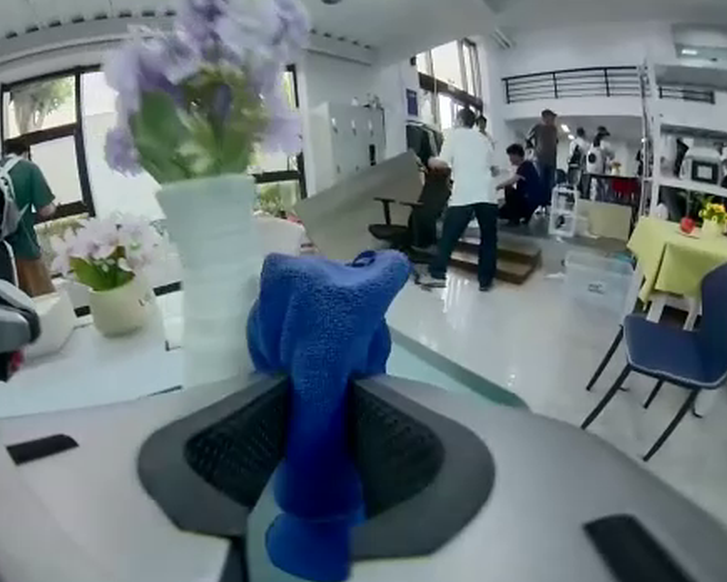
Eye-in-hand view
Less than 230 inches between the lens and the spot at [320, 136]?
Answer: yes
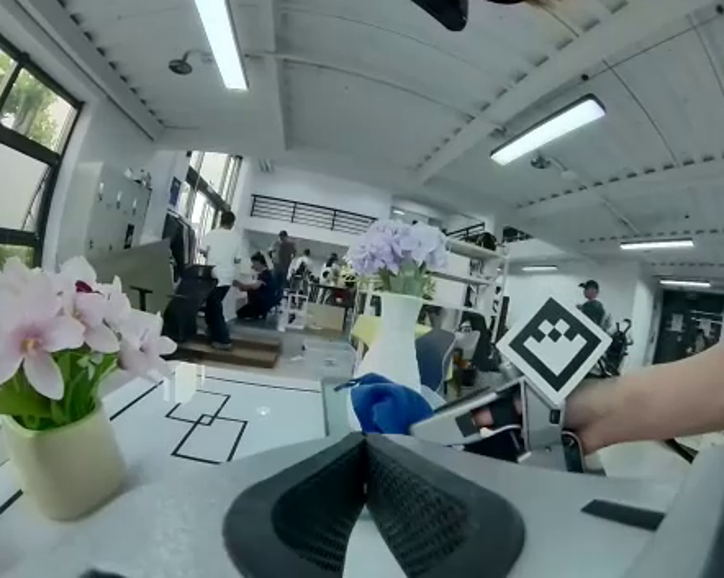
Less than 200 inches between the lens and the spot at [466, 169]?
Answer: yes
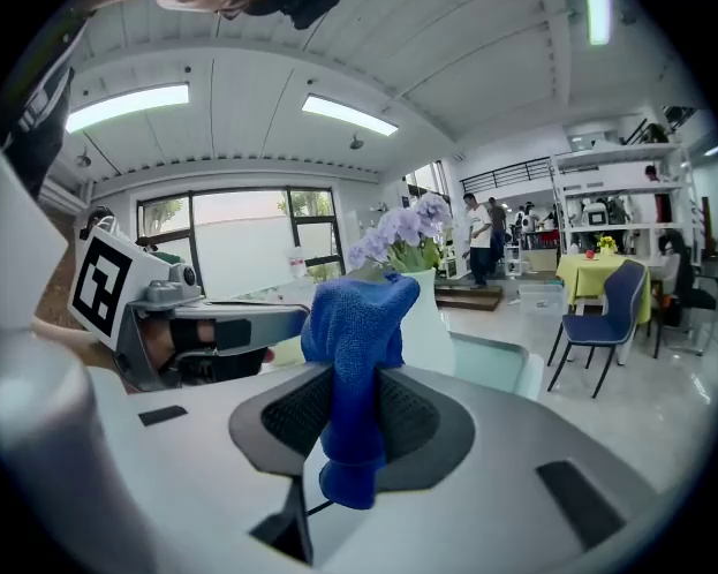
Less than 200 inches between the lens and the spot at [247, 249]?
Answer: yes
